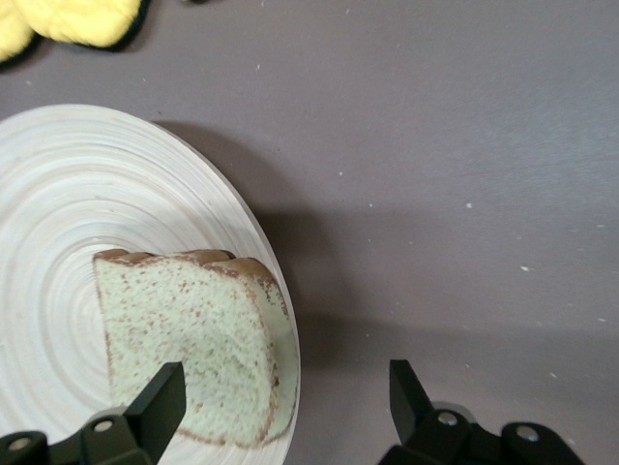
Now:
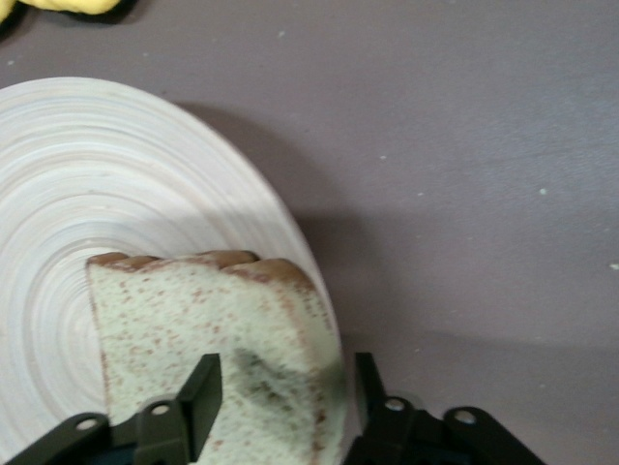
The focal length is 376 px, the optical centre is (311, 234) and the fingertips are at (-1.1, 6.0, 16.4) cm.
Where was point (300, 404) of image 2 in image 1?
[260, 373]
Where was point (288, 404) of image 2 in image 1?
[252, 373]
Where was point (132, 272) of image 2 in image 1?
[131, 266]
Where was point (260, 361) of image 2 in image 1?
[231, 339]
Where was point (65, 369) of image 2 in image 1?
[74, 347]
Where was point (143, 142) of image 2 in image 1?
[140, 159]
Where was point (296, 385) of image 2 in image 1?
[257, 358]
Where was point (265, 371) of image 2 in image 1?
[235, 347]
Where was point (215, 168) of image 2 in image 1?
[198, 182]
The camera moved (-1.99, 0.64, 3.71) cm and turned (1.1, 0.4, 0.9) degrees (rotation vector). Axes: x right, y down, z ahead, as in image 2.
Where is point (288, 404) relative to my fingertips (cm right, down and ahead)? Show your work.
In image 1: (252, 373)
Lens distortion: small
Corrected for the turn = (252, 373) rotated by (-1.1, -0.4, -0.9) degrees = (251, 382)
Shift in x = 251 - 288 = -37 px
Pixels from centre = 251 - 311 = -60 px
Depth = (focal length × move right - pixels from centre × move ahead) / shift = (376 × (-1.99) - (-60) × 3.71) / (-37) = (-748.24 - (-222.6)) / (-37) = -525.64 / (-37) = 14.2 cm
Right of the camera = (x - centre x) × depth / focal length = (288 - 311) × 14.2 / 376 = -0.9 cm
Down from the camera = (y - centre y) × depth / focal length = (404 - 234) × 14.2 / 376 = 6.4 cm
Offset = (right, down, depth) - fingertips = (-0.9, 6.4, 14.2) - (-1.1, 6.0, 16.4) = (0.2, 0.4, -2.2) cm
Between the fingers? yes
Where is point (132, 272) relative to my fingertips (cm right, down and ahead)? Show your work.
In image 1: (131, 266)
Lens distortion: small
Corrected for the turn = (131, 266) rotated by (-1.1, -0.4, -0.9) degrees = (128, 276)
Shift in x = 128 - 132 = -4 px, too small to triangulate
Depth by eye ≈ 17.3 cm
Right of the camera ≈ -8.4 cm
Down from the camera ≈ 1.8 cm
Offset = (right, down, depth) - fingertips = (-8.4, 1.8, 17.3) - (-1.1, 6.0, 16.4) = (-7.3, -4.2, 0.9) cm
Between the fingers? no
